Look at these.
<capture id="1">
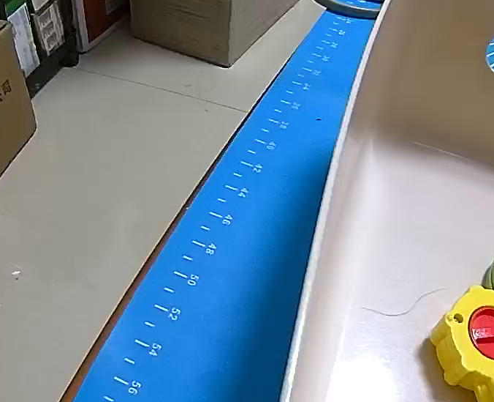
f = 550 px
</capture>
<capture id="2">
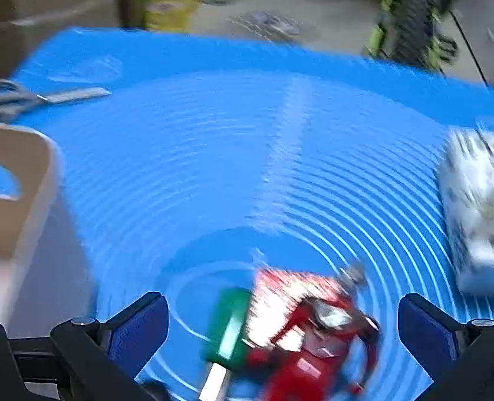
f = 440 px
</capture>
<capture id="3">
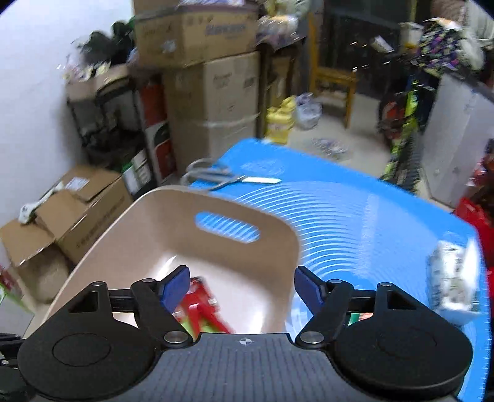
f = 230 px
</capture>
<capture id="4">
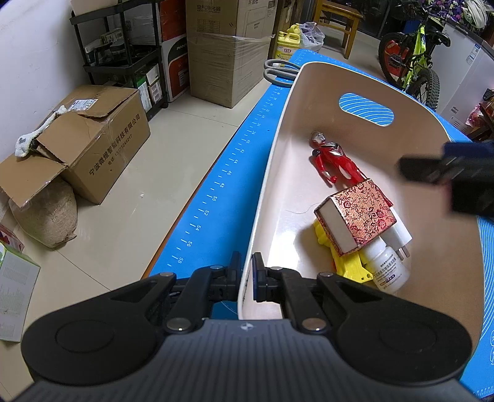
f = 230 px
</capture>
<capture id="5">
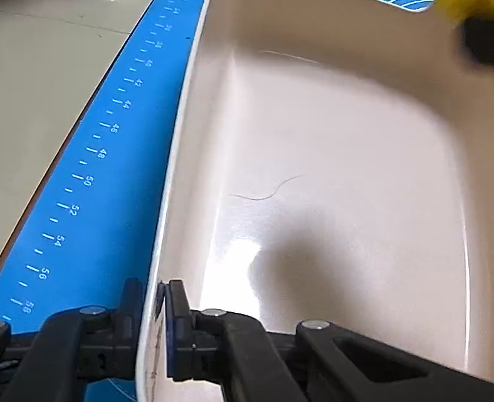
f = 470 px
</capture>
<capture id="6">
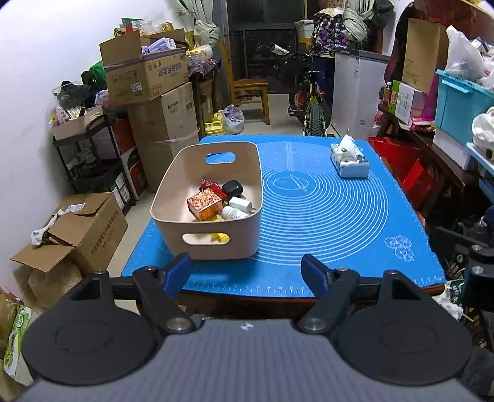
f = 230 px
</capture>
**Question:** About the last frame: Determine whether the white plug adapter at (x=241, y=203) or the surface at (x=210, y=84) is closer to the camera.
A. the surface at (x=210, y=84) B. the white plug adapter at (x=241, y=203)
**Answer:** B. the white plug adapter at (x=241, y=203)

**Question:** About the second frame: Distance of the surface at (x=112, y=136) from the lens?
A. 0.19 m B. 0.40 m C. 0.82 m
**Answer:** B. 0.40 m

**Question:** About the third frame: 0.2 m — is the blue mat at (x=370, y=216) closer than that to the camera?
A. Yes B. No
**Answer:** B. No

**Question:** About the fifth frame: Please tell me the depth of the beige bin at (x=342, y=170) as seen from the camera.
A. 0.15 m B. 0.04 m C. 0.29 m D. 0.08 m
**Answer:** C. 0.29 m

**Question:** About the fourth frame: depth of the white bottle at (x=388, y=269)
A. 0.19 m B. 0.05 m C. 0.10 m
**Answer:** A. 0.19 m

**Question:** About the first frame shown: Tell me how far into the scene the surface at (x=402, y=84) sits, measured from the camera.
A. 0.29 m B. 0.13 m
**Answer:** A. 0.29 m

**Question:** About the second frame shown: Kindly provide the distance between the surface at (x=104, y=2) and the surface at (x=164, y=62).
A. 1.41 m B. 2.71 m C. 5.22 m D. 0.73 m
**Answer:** D. 0.73 m

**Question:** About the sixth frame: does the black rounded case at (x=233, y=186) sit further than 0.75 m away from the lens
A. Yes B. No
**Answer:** B. No

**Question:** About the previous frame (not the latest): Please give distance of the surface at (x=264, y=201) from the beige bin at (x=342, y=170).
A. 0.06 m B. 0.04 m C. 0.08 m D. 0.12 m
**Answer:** A. 0.06 m

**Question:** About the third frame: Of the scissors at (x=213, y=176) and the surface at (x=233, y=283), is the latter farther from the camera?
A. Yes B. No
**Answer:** B. No

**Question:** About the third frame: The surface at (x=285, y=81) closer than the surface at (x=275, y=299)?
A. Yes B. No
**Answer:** B. No

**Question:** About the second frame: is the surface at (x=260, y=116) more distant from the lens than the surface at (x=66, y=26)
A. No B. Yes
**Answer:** A. No

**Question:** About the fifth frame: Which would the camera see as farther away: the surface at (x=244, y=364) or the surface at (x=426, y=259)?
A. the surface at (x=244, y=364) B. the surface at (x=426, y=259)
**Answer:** B. the surface at (x=426, y=259)

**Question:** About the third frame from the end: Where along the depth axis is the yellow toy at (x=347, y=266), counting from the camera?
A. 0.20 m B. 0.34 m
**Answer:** A. 0.20 m

